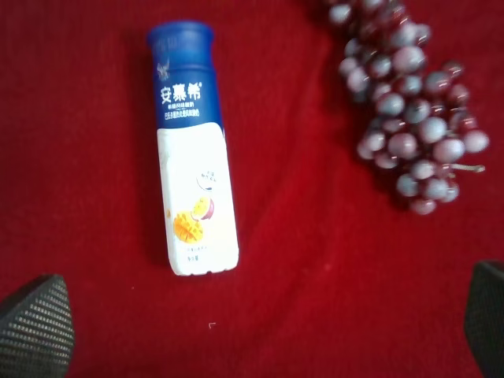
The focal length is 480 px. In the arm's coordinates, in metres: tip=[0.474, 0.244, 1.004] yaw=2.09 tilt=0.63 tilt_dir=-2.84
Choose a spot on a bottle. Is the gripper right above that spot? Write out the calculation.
Bottle: pixel (201, 239)
Going straight down, the gripper lands at: (210, 292)
Error right in the image ≈ -0.007 m
Error up in the image ≈ 0.035 m
Image right, in the arm's axes = (cos(yaw), sin(yaw)) = (cos(2.09), sin(2.09)) = (-0.496, 0.868)
Image up, in the arm's axes = (-sin(yaw), cos(yaw)) = (-0.868, -0.496)
Move = error right × image right + error up × image up = -0.007 × (-0.496, 0.868) + 0.035 × (-0.868, -0.496) = (-0.027, -0.023) m
Goal = tip + move = (0.474, 0.244) + (-0.027, -0.023) = (0.447, 0.221) m
Distance to move = √((-0.027)² + (-0.023)²) = 0.035 m
Lined up (within 0.02 m)? 0.035 ≥ 0.02, so no
